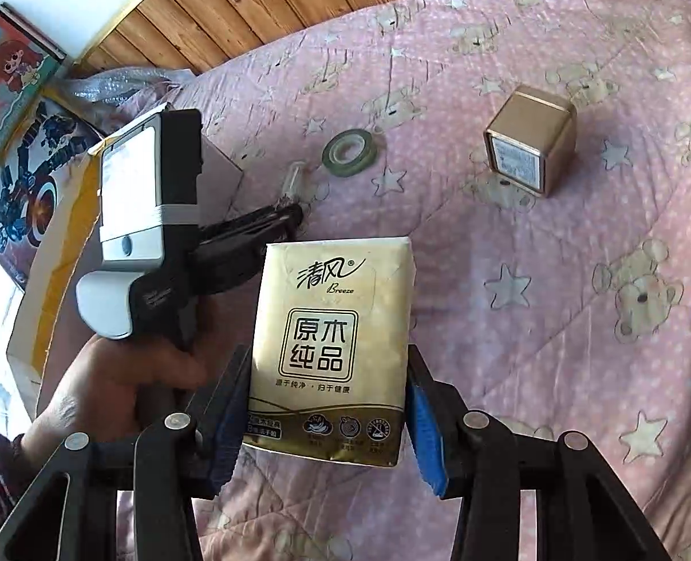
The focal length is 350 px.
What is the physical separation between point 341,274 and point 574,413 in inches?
5.89

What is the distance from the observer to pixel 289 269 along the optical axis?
0.392 ft

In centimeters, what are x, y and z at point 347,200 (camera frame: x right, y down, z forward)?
(0.2, -6.4, 27.7)

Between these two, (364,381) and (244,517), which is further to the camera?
(244,517)

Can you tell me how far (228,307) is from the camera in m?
0.29

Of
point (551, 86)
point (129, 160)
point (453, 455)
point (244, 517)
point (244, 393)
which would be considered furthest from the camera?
point (551, 86)

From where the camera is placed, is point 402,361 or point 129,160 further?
point 129,160

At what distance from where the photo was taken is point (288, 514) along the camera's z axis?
19.6 centimetres

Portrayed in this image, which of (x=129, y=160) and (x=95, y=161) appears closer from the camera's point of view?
(x=129, y=160)

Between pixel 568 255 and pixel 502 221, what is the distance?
0.05 m

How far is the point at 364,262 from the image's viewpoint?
0.376 feet

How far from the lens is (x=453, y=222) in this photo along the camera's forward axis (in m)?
0.23

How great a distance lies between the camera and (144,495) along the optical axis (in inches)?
1.98

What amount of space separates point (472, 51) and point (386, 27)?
5.54 inches

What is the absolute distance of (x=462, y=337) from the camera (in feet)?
0.65

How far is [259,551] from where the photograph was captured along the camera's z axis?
7.50 inches

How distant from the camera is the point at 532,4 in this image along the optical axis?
10.43 inches

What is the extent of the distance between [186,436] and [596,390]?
19.1 centimetres

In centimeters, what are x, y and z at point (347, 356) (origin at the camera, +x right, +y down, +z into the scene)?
(0.1, 2.2, 10.2)

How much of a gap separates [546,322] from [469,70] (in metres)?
0.24

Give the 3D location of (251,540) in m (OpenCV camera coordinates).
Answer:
(-0.064, 0.189, 0.197)

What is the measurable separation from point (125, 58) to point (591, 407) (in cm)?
92.9

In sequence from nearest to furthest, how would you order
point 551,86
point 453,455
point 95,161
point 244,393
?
point 453,455 → point 244,393 → point 551,86 → point 95,161
